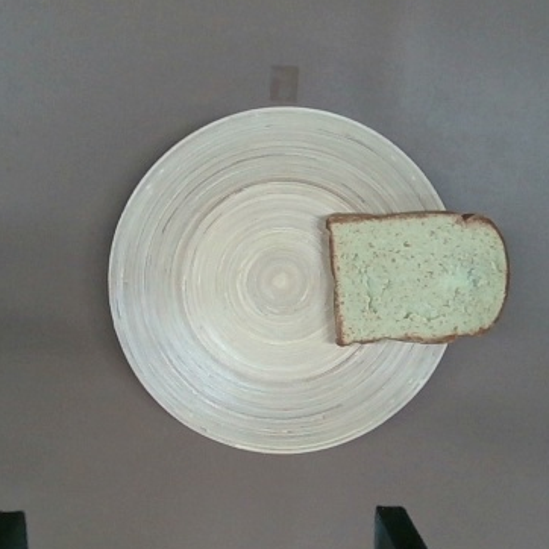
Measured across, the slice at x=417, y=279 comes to 13.6 cm.
